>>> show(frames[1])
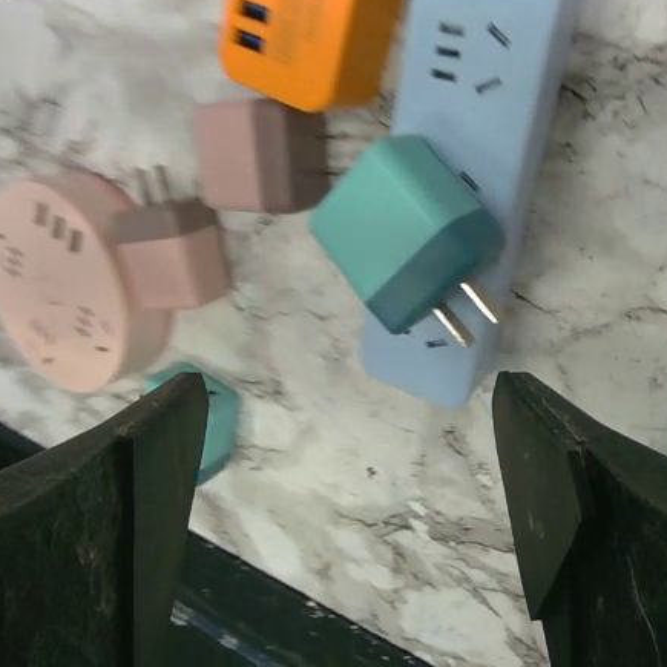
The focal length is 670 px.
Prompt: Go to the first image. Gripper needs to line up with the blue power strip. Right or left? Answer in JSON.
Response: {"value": "right"}

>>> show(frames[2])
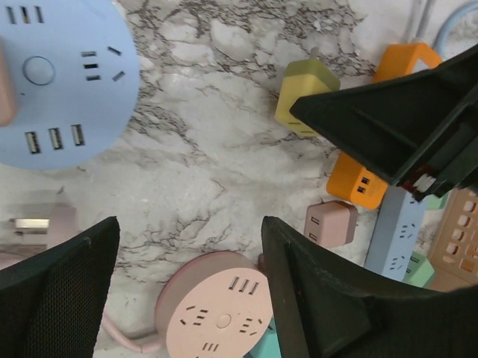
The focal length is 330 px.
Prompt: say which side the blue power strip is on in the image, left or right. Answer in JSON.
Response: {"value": "right"}

